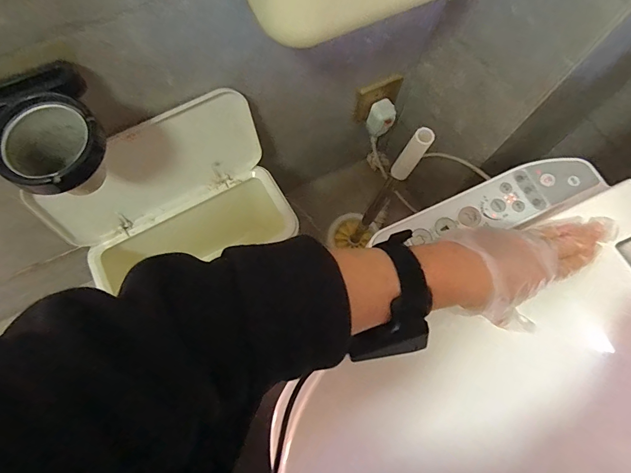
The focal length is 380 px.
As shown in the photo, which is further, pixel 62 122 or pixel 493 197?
pixel 493 197

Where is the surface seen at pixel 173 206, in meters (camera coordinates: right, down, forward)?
(-0.226, -0.048, 0.578)

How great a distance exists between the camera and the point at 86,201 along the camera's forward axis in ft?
1.658

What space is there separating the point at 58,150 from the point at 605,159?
835mm

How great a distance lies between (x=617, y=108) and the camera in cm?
64.7

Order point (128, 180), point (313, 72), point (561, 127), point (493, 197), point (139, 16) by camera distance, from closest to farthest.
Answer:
point (139, 16) → point (493, 197) → point (128, 180) → point (313, 72) → point (561, 127)

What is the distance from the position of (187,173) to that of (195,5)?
0.235 m

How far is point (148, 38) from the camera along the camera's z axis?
0.384 meters

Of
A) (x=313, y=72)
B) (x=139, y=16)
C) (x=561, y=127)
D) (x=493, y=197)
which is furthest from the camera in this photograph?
(x=561, y=127)

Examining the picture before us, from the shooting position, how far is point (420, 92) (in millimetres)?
721

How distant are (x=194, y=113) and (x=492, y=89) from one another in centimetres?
43.3

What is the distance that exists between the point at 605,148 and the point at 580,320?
18.03 inches

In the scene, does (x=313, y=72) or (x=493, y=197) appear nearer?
(x=493, y=197)

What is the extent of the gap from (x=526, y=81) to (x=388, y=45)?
20.8 centimetres

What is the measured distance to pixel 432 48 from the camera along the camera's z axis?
0.633 metres

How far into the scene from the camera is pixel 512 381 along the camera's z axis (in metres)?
0.379

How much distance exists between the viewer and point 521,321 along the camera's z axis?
0.387 meters

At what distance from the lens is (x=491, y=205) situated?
43.6 cm

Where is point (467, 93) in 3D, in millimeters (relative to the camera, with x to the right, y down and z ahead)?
(240, -230, 624)

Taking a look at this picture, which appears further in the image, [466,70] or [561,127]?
[561,127]

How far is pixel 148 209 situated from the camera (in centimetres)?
56.4

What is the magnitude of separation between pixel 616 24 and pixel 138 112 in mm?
525

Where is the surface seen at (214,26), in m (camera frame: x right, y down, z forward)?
(-0.114, -0.234, 0.411)
